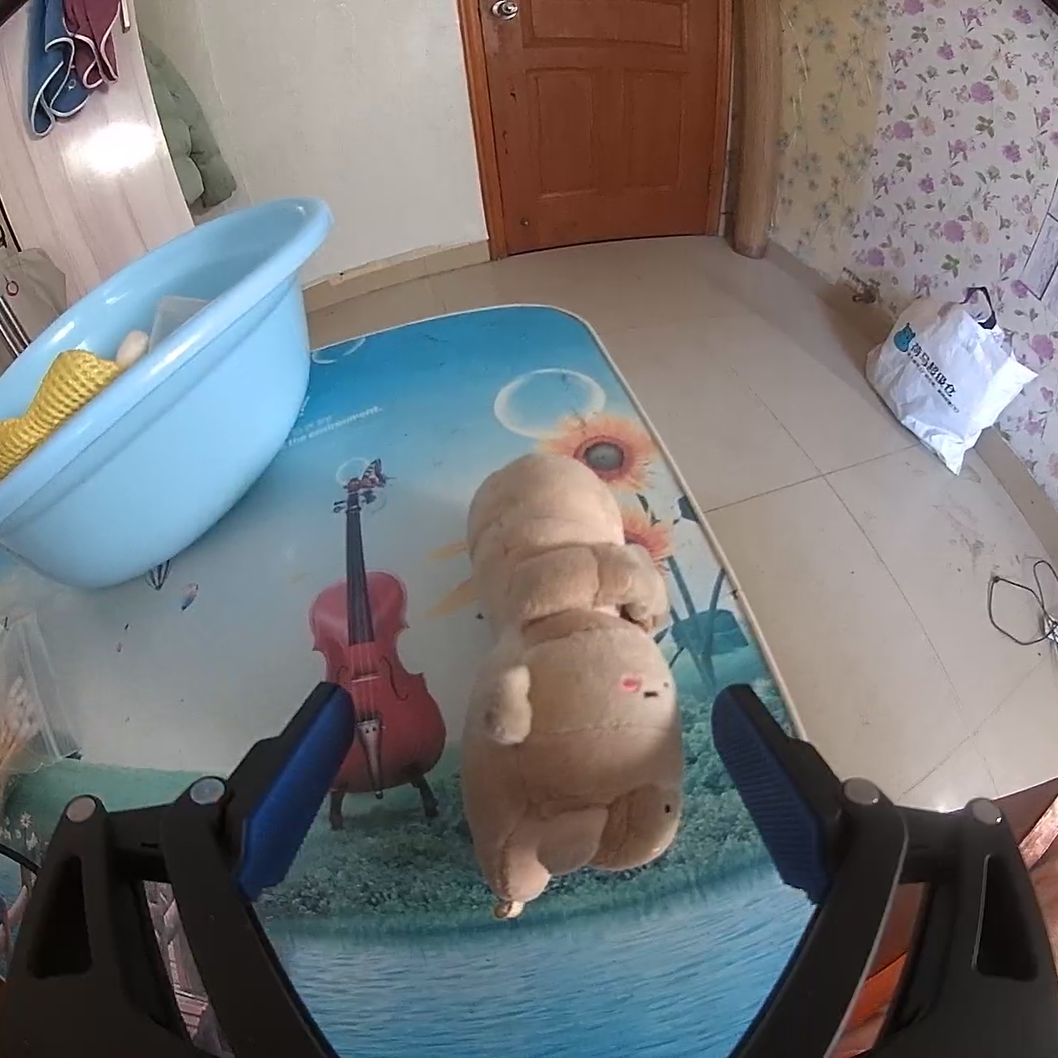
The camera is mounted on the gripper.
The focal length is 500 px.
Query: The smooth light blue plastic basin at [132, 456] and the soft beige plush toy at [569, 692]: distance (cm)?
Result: About 15.0 cm.
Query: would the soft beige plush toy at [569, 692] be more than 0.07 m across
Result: no
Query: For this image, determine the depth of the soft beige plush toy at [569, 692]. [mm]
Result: Around 92 mm.
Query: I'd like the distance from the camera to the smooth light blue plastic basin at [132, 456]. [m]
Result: Somewhere near 0.120 m.
